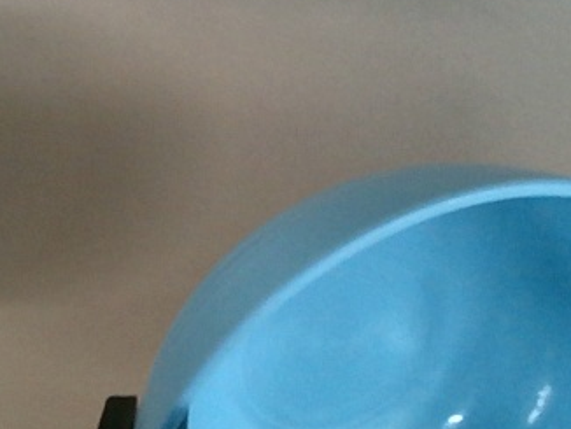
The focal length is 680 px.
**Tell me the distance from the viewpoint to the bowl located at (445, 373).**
21.0 cm

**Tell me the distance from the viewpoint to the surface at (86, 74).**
28.1 cm

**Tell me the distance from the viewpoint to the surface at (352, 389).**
20.8 cm

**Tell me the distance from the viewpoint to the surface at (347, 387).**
20.7 cm

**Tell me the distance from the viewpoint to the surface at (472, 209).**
18.3 cm

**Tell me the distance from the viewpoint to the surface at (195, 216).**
32.9 cm

